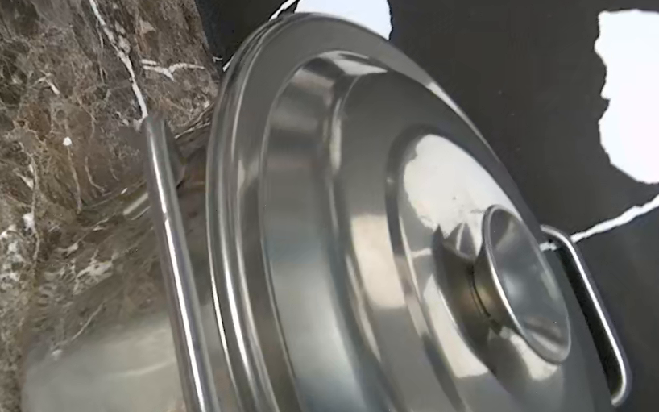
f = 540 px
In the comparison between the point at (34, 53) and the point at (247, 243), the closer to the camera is the point at (247, 243).
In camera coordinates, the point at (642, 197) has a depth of 0.347 m.
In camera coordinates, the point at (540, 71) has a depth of 0.367 m.
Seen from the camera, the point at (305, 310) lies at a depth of 0.164 m.
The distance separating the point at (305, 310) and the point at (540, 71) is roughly 0.259 m.
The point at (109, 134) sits 0.336 m from the camera.
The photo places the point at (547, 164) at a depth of 0.367 m.
